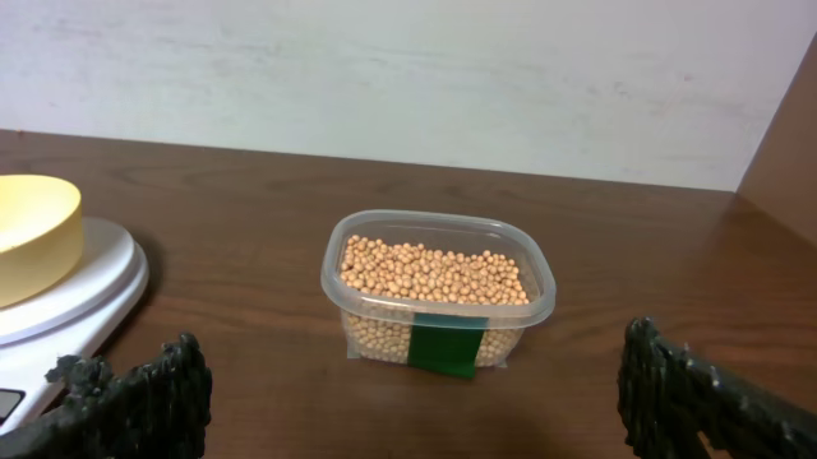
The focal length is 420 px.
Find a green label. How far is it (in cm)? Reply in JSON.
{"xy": [443, 348], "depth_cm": 27.9}
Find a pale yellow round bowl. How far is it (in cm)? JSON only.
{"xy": [41, 209], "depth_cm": 31.2}
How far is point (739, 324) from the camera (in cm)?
37.5
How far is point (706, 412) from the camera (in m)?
0.065
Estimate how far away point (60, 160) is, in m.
0.530
